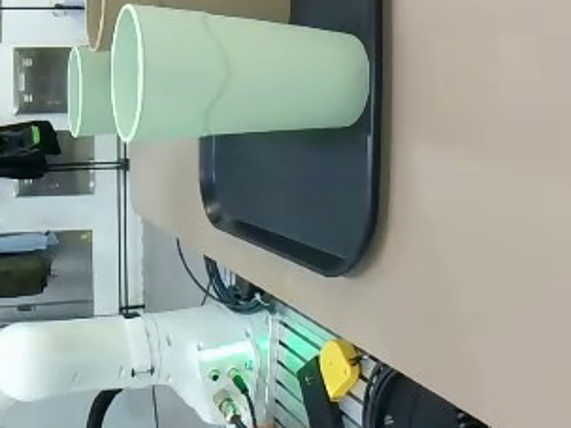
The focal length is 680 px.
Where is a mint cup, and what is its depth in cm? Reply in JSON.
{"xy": [193, 72], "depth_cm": 38.8}
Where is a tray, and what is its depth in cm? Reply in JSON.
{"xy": [302, 195], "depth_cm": 53.8}
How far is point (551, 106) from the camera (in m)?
0.290
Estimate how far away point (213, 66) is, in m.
0.392
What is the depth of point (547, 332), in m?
0.303
